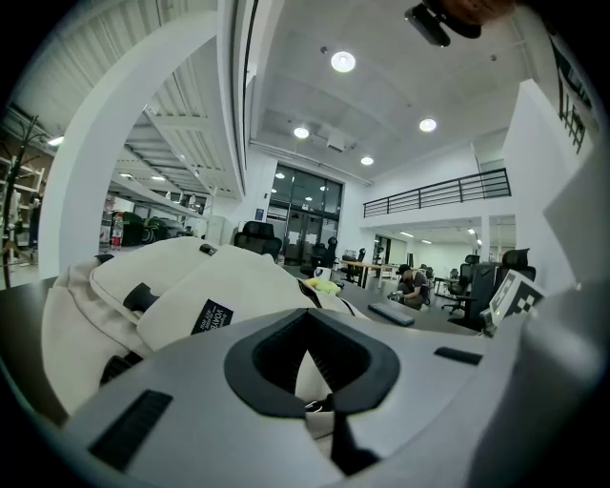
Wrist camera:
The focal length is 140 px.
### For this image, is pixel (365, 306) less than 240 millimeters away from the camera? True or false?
False

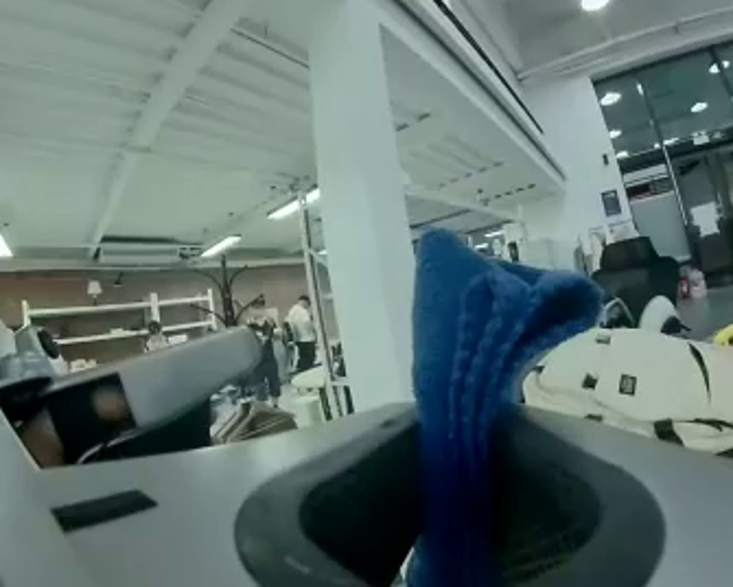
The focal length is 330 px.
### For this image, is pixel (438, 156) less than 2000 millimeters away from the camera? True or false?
False

